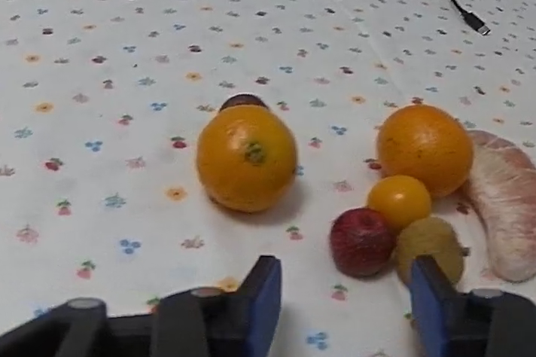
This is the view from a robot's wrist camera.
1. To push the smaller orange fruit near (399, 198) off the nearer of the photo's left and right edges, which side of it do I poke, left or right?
left
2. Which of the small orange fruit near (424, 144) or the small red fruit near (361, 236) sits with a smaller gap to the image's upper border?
the small orange fruit
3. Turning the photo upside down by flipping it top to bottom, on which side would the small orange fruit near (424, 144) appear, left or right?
right
